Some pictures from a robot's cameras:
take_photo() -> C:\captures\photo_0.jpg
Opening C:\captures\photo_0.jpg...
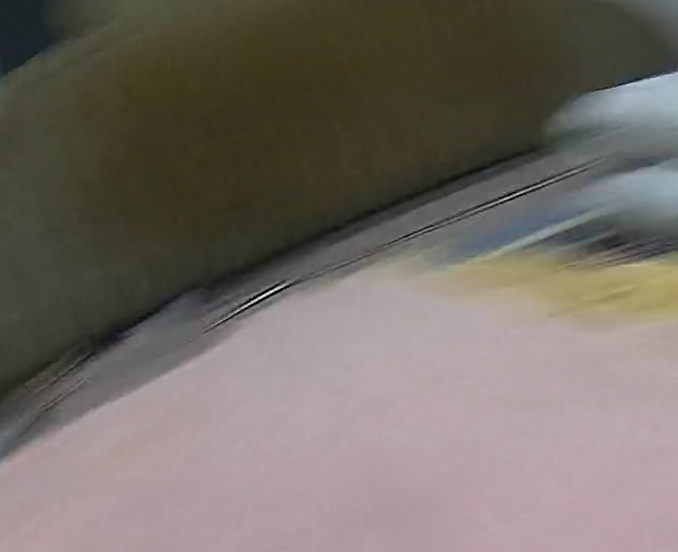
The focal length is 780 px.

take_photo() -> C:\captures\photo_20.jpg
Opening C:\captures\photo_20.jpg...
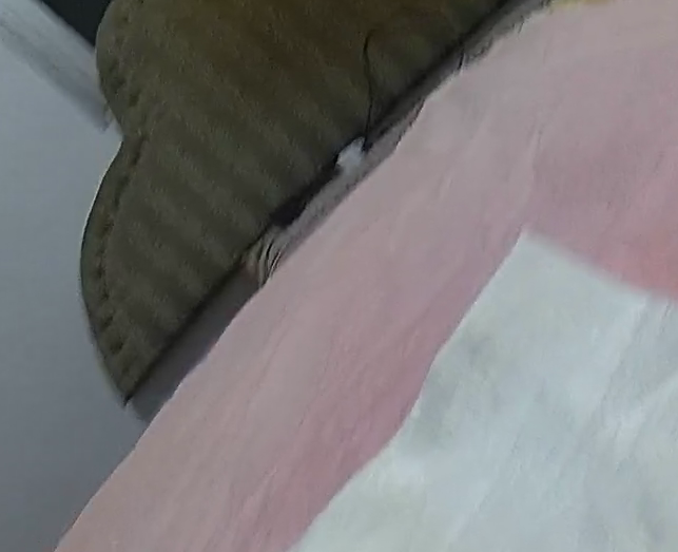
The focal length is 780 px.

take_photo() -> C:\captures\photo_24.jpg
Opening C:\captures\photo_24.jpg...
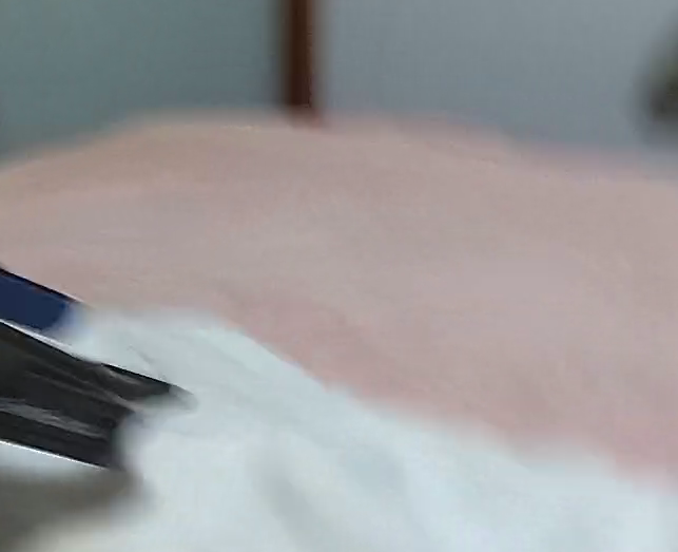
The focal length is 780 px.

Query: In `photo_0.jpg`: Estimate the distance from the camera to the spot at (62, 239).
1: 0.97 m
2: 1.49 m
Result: 2
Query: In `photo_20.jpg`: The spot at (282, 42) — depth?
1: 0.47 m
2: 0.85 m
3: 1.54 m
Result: 3
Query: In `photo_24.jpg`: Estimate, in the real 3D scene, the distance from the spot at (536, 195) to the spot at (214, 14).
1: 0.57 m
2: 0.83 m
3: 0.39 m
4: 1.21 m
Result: 4
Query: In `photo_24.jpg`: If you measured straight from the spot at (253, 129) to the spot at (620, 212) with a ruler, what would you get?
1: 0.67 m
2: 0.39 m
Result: 2
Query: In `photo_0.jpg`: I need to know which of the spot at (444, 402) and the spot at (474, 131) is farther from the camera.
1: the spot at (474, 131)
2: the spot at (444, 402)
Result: 1
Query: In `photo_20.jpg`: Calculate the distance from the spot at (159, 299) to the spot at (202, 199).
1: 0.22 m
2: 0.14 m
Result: 1
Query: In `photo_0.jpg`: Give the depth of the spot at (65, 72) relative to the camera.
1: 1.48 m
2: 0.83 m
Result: 1
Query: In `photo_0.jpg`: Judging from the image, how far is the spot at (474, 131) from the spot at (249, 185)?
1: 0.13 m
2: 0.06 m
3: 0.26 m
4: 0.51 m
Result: 4
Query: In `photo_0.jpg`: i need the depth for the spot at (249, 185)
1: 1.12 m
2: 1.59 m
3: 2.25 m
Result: 2
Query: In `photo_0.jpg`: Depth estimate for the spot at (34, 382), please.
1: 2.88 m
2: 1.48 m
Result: 2
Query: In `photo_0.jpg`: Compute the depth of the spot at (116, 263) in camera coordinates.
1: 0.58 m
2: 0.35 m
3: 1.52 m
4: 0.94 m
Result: 3
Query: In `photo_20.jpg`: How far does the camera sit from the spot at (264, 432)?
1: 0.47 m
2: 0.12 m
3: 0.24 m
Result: 1
